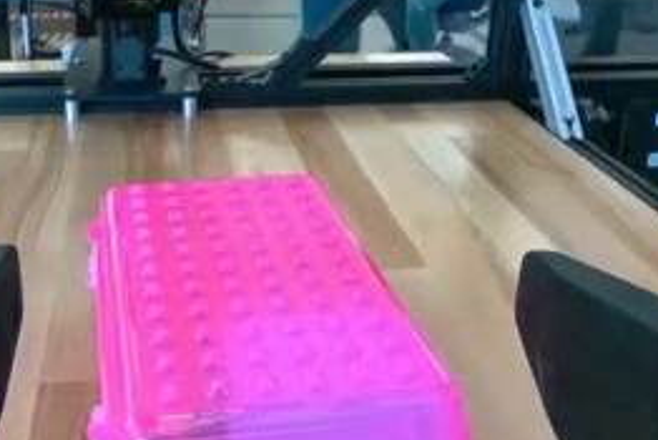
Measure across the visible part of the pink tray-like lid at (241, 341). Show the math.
Actual size ≈ 12.1 cm
Edges: (99, 350), (417, 332)
Size in pixels = √((417 − 99)² + (350 − 332)²) = 319 px
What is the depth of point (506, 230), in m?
0.527
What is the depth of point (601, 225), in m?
0.531
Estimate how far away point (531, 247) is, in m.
0.505
